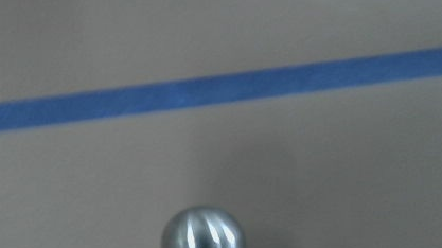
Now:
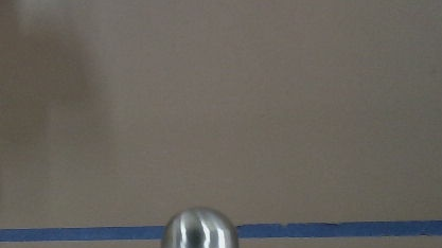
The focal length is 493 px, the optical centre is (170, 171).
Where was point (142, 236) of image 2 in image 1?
[309, 87]
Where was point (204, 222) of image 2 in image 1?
moved
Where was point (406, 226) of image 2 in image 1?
out of view
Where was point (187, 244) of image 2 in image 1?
moved
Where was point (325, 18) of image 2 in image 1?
out of view
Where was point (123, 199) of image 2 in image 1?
[257, 12]
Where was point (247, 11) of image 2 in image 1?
out of view
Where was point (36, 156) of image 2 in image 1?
out of view
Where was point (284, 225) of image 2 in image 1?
out of view
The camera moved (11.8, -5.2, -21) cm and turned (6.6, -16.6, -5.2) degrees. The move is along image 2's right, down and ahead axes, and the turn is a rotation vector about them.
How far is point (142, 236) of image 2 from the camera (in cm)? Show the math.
In image 1: (309, 87)
Lens distortion: small
Corrected for the turn = (309, 87) rotated by (-6.6, 16.6, 5.2) degrees = (485, 159)
Shift in x = 485 - 142 = 343 px
Pixels from centre = 485 - 170 = 315 px
Depth = (focal length * move right - pixels from centre * move ahead) / shift = (493 * 11.8 - 315 * (-21)) / 343 = (5817.4 - (-6615)) / 343 = 12432.4 / 343 = 36.2 cm
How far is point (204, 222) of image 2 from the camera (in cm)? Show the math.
In image 1: it moved, so can't triangulate
Estimated depth ~ 12.5 cm
